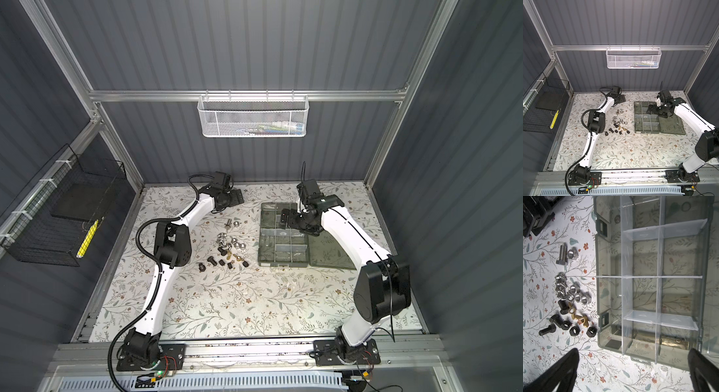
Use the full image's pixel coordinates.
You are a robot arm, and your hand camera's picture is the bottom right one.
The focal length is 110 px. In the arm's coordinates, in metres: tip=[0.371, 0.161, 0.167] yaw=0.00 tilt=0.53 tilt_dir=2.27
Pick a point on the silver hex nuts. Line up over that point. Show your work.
Silver hex nuts: pixel (577, 295)
Spot straight below the gripper: (653, 318)
Gap right in the image ≈ -0.221 m
Gap up in the image ≈ 0.023 m
Image right, in the arm's axes = (cos(yaw), sin(yaw)) = (cos(0.00), sin(0.00)) = (1.000, 0.000)
Image up, in the arm's axes = (-sin(yaw), cos(yaw)) = (0.000, 1.000)
Move = gap right · image right + gap up · image up = -0.221 · (1.000, 0.000) + 0.023 · (0.000, 1.000) = (-0.221, 0.023) m
New position = tip + move = (0.371, 0.161) + (-0.221, 0.023) = (0.150, 0.184) m
Length of the move = √((-0.221)² + 0.023²) = 0.222 m
Lined up to begin with (within 0.02 m)? 0.222 ≥ 0.02, so no
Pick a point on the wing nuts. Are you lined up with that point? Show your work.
Wing nuts: pixel (579, 318)
Spot straight below the gripper: (653, 318)
Gap right in the image ≈ -0.214 m
Gap up in the image ≈ -0.034 m
Image right, in the arm's axes = (cos(yaw), sin(yaw)) = (cos(0.00), sin(0.00)) = (1.000, 0.000)
Image up, in the arm's axes = (-sin(yaw), cos(yaw)) = (0.000, 1.000)
Move = gap right · image right + gap up · image up = -0.214 · (1.000, 0.000) + (-0.034) · (0.000, 1.000) = (-0.214, -0.034) m
New position = tip + move = (0.371, 0.161) + (-0.214, -0.034) = (0.157, 0.127) m
Length of the move = √((-0.214)² + (-0.034)²) = 0.217 m
Lined up (within 0.02 m)? 0.217 ≥ 0.02, so no
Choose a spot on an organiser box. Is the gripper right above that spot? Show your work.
Organiser box: pixel (609, 291)
Spot straight below the gripper: (653, 318)
Gap right in the image ≈ -0.122 m
Gap up in the image ≈ 0.038 m
Image right, in the arm's axes = (cos(yaw), sin(yaw)) = (cos(0.00), sin(0.00)) = (1.000, 0.000)
Image up, in the arm's axes = (-sin(yaw), cos(yaw)) = (0.000, 1.000)
Move = gap right · image right + gap up · image up = -0.122 · (1.000, 0.000) + 0.038 · (0.000, 1.000) = (-0.122, 0.038) m
New position = tip + move = (0.371, 0.161) + (-0.122, 0.038) = (0.249, 0.199) m
Length of the move = √((-0.122)² + 0.038²) = 0.128 m
Lined up (within 0.02 m)? 0.128 ≥ 0.02, so no
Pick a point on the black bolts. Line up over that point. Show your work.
Black bolts: pixel (557, 321)
Spot straight below the gripper: (653, 318)
Gap right in the image ≈ -0.300 m
Gap up in the image ≈ -0.053 m
Image right, in the arm's axes = (cos(yaw), sin(yaw)) = (cos(0.00), sin(0.00)) = (1.000, 0.000)
Image up, in the arm's axes = (-sin(yaw), cos(yaw)) = (0.000, 1.000)
Move = gap right · image right + gap up · image up = -0.300 · (1.000, 0.000) + (-0.053) · (0.000, 1.000) = (-0.300, -0.053) m
New position = tip + move = (0.371, 0.161) + (-0.300, -0.053) = (0.071, 0.108) m
Length of the move = √((-0.300)² + (-0.053)²) = 0.305 m
Lined up to begin with (within 0.02 m)? 0.305 ≥ 0.02, so no
